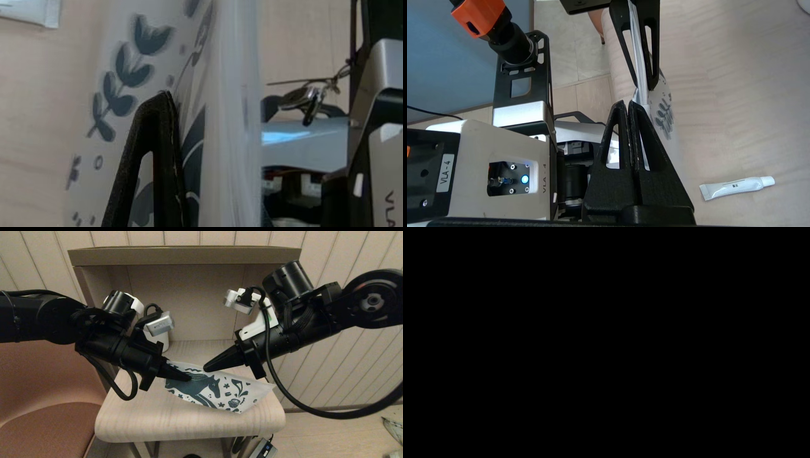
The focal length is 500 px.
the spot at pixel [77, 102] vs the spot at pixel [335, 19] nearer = the spot at pixel [77, 102]
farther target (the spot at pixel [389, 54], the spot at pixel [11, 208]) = the spot at pixel [389, 54]
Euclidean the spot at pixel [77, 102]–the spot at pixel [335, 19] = 111.7 centimeters
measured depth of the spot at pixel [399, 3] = 52.1 centimeters
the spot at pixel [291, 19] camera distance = 121.5 centimeters
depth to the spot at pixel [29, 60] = 23.7 centimeters
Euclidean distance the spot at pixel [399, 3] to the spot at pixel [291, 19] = 70.4 centimeters
